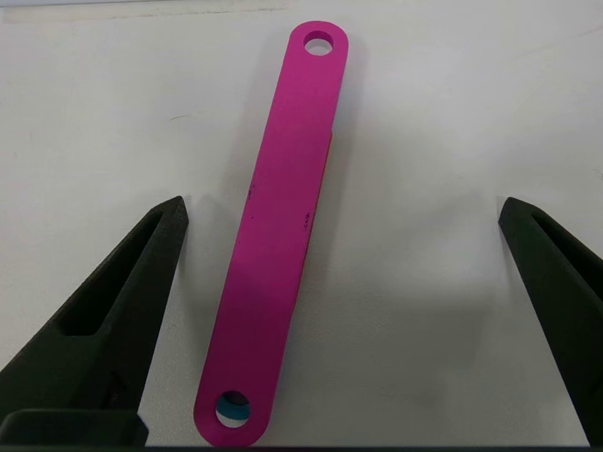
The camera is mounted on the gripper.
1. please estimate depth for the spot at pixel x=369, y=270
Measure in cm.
About 12.5 cm
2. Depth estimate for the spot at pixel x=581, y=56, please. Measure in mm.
About 146 mm
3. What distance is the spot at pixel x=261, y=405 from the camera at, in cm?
About 10.4 cm
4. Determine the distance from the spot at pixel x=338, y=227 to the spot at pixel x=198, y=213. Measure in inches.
About 1.8 in
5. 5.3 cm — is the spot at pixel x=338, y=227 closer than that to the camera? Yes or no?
No
